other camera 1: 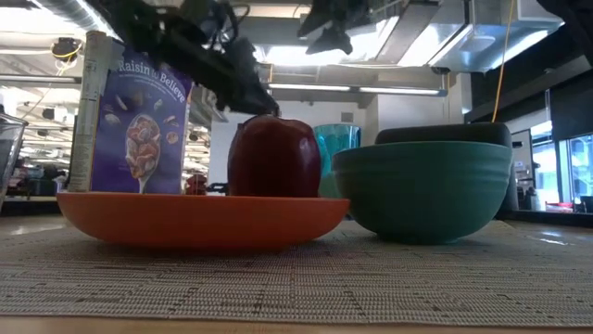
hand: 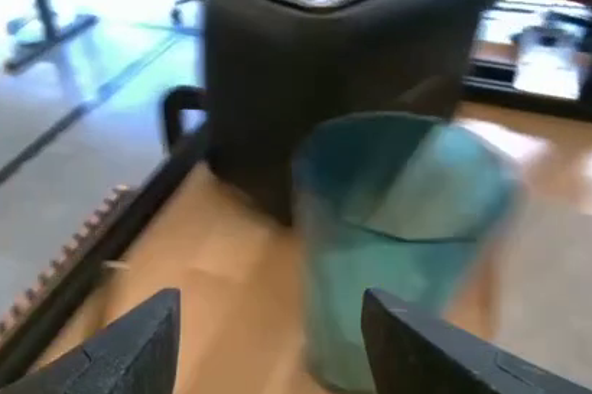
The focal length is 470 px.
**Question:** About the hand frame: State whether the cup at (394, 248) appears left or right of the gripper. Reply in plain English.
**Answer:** Hmm, right.

